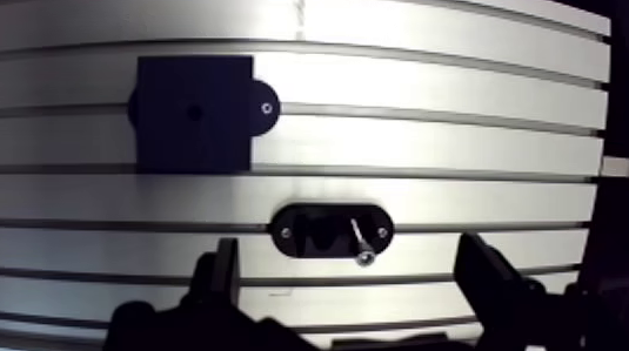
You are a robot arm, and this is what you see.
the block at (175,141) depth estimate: 0.278 m
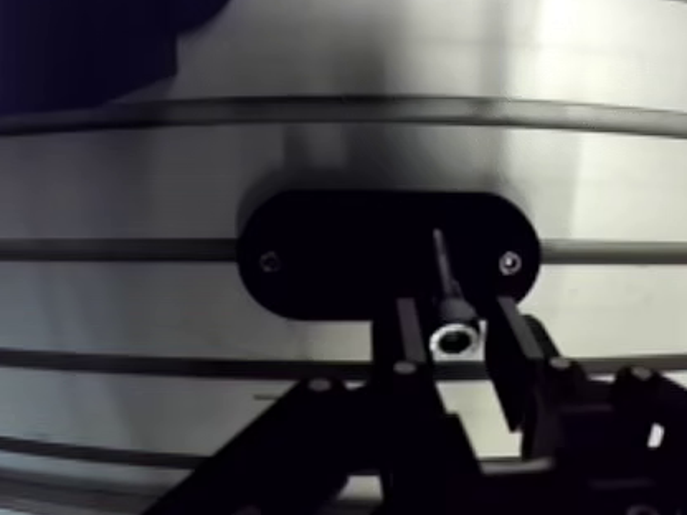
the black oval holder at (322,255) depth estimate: 0.212 m
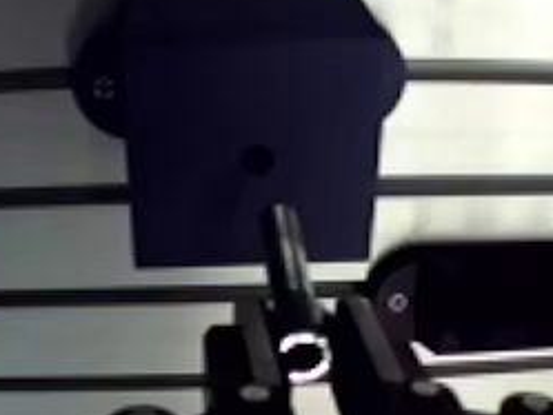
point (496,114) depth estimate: 0.326 m
